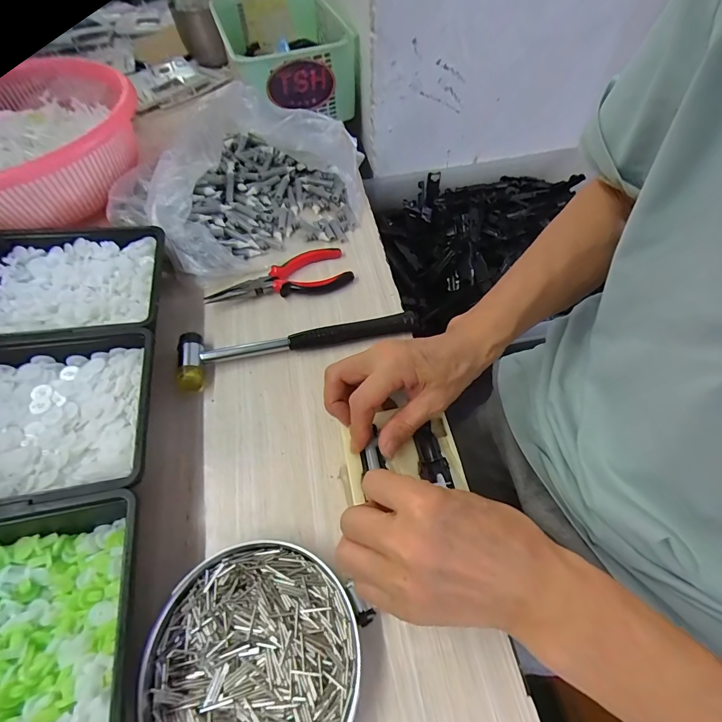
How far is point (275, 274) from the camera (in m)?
0.423
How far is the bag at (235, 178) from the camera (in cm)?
46.1
